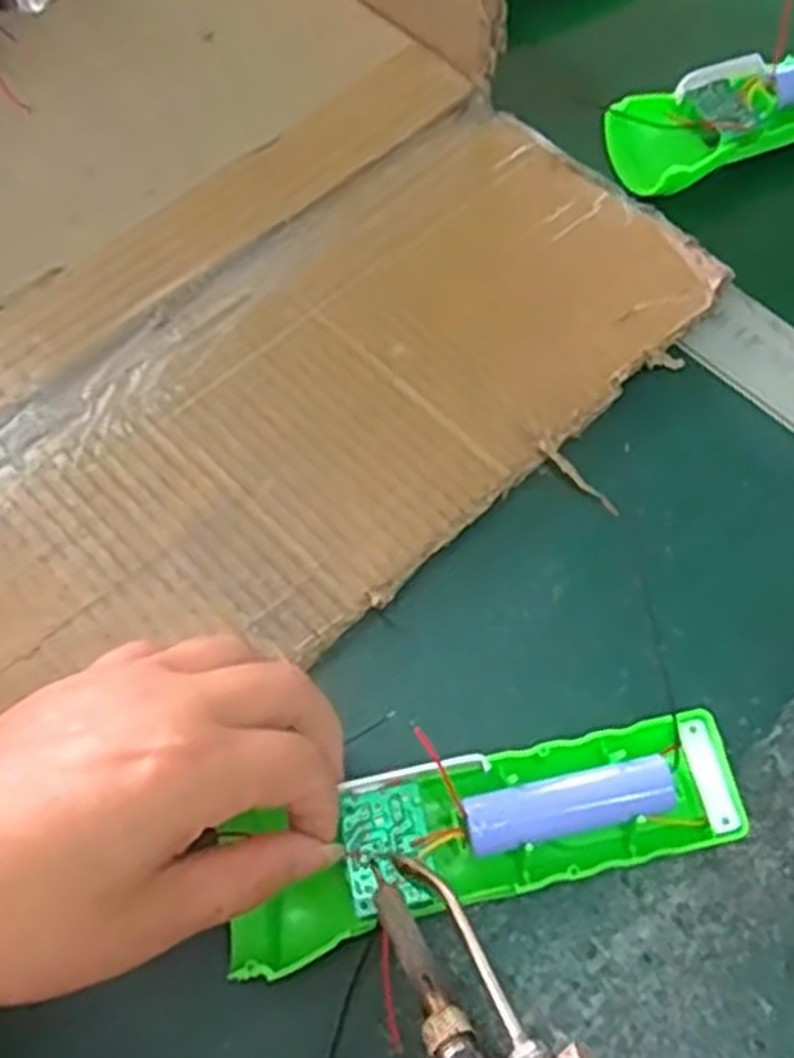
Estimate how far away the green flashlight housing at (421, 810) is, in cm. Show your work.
Opposite edges: (228, 929), (735, 775)
True size ≈ 16.3 cm
Size in pixels = √((735 − 228)² + (929 − 775)²) = 530 px
Focal length ≈ 960 px
Distance from the camera = focal length × true size / size in pixels = 960 × 16.3 / 530 = 29.5 cm
